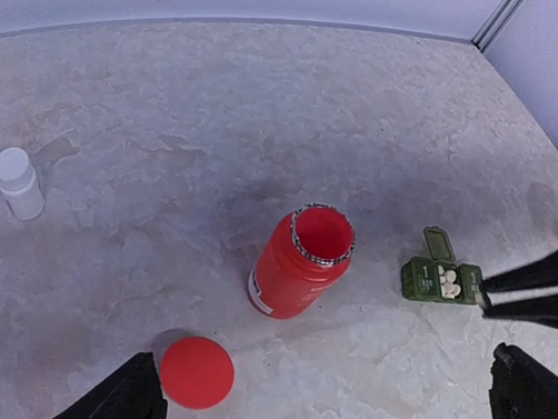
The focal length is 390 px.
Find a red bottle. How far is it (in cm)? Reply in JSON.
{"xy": [306, 256], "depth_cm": 22.3}
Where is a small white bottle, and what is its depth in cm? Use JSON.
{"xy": [17, 180], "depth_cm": 22.1}
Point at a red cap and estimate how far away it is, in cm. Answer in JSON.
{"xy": [198, 367], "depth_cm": 23.7}
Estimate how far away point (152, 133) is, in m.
0.352
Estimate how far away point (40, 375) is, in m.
0.201
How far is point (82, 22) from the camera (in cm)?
42.2
